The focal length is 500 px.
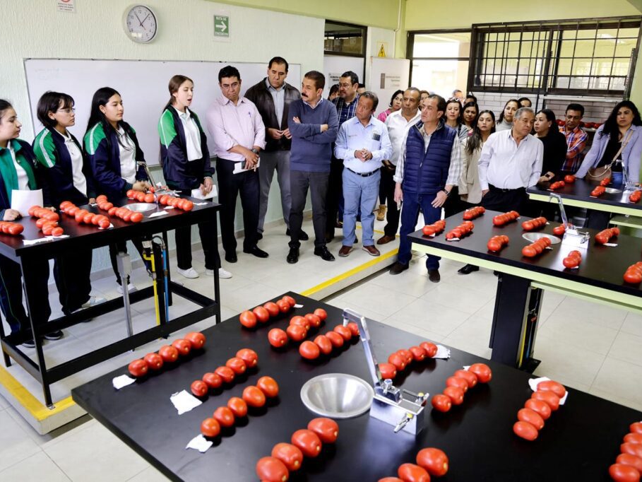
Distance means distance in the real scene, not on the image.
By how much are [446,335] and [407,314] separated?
0.39 metres

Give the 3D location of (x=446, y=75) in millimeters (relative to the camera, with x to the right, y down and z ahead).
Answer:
(2887, -3794, 11537)

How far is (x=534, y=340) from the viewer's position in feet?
10.1

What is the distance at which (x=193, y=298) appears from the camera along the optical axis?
3430 mm

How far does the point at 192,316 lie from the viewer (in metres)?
3.17

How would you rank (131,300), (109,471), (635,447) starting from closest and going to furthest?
(635,447), (109,471), (131,300)

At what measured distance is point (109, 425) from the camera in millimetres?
1368

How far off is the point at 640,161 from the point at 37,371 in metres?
5.04

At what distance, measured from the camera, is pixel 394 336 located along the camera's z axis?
1839 mm

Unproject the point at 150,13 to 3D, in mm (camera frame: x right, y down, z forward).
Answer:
(-1389, -1850, 3996)

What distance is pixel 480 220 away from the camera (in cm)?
322

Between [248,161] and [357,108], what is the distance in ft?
3.46

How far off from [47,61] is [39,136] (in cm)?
80

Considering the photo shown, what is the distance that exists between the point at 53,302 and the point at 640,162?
16.9 feet

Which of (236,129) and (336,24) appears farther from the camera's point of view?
(336,24)

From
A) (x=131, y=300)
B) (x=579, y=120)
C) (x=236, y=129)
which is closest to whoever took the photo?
(x=131, y=300)

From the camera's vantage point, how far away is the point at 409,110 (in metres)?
4.67

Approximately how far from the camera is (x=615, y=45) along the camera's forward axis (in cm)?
583

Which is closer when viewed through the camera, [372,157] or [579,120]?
[372,157]

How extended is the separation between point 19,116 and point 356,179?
267 centimetres

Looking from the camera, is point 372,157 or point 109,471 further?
point 372,157

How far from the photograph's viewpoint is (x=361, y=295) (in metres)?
4.17

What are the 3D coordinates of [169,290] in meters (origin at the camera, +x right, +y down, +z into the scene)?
(-1.05, 0.34, 3.42)
